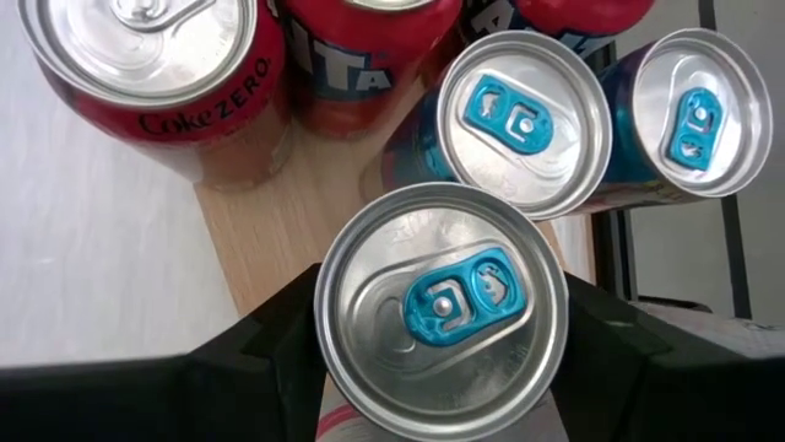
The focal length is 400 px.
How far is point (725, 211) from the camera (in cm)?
130.5
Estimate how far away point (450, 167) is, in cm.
10.6
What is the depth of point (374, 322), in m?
0.082
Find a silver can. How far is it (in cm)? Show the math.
Location: (685, 86)
Opposite edges: (664, 37), (681, 201)
Size in pixels = sqrt((681 - 664)^2 + (201 - 37)^2) = 165 px
Physical size: about 5.0 cm
Depth = focal length * physical size / size in pixels = 400 * 5.0 / 165 = 12.1 cm
